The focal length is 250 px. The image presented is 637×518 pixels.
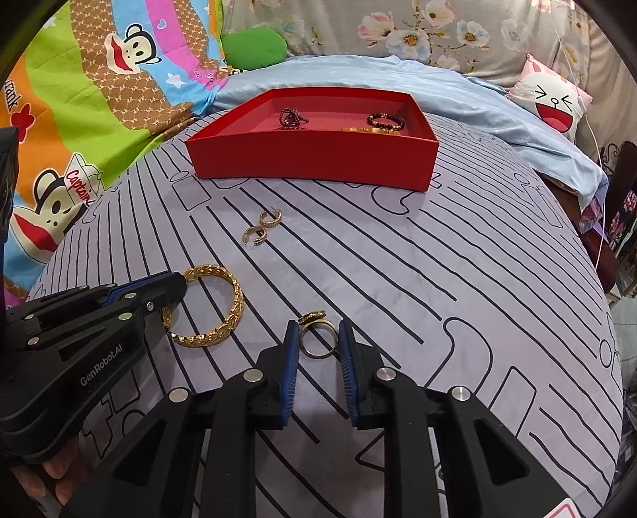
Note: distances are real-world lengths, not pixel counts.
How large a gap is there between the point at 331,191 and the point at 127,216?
0.761ft

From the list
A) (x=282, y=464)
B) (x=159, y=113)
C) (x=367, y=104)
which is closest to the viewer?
(x=282, y=464)

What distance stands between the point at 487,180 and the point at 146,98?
684 mm

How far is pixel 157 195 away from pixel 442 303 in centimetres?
30.1

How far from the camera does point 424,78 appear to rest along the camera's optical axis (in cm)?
60.8

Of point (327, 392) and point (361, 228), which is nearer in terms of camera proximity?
point (327, 392)

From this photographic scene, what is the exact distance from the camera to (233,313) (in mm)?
132

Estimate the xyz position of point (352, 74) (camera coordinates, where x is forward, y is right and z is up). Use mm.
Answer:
(534, 90, 547)

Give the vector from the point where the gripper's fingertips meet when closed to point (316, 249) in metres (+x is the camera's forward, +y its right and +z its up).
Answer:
(0.037, -0.004, 0.049)

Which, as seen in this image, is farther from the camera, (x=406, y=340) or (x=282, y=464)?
(x=406, y=340)

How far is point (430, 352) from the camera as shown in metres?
0.117

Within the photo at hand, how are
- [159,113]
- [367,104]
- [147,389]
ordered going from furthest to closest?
[159,113] > [367,104] > [147,389]

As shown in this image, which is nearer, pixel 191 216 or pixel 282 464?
pixel 282 464

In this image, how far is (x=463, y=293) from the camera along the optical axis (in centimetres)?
13.7

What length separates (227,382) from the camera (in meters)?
0.071

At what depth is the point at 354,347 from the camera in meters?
0.090

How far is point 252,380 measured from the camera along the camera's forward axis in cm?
7.3

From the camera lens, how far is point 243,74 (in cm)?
67.9

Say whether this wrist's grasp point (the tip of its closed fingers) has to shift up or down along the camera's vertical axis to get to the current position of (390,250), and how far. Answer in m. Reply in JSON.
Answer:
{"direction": "up", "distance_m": 0.049}

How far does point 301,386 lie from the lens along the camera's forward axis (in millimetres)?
111

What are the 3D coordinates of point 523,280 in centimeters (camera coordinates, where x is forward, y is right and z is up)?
(13.7, 15.1, -0.9)

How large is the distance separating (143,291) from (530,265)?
10.65 inches

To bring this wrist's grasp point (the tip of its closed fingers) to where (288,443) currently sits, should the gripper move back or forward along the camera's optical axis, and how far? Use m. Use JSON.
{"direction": "back", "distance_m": 0.037}

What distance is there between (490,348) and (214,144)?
0.896 ft

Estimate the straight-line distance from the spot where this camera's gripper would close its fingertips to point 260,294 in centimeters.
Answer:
4.6

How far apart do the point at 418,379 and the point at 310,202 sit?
0.506 feet

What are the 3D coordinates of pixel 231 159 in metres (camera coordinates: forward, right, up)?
(0.213, -0.086, 0.105)
